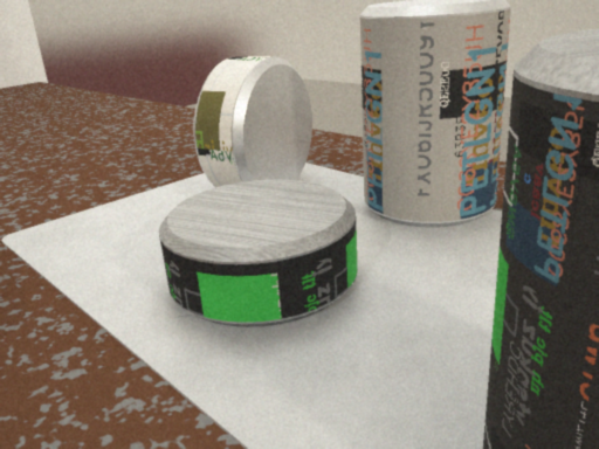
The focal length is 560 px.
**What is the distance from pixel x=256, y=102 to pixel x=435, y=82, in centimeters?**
Around 10.0 centimeters.

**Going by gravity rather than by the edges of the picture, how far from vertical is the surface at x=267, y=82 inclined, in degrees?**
Around 0 degrees.

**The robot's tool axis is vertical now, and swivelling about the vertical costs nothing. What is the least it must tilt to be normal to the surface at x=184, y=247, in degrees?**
Around 45 degrees.

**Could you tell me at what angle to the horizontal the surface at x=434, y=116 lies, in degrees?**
Around 90 degrees.

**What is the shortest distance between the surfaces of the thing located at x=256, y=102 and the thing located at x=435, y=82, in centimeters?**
Around 4.9 centimeters.

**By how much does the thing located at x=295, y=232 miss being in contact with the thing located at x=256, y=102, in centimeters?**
Around 3.2 centimeters.

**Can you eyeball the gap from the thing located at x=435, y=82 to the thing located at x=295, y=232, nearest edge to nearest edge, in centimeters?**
Around 4.1 centimeters.

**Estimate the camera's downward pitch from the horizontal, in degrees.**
Around 23 degrees.

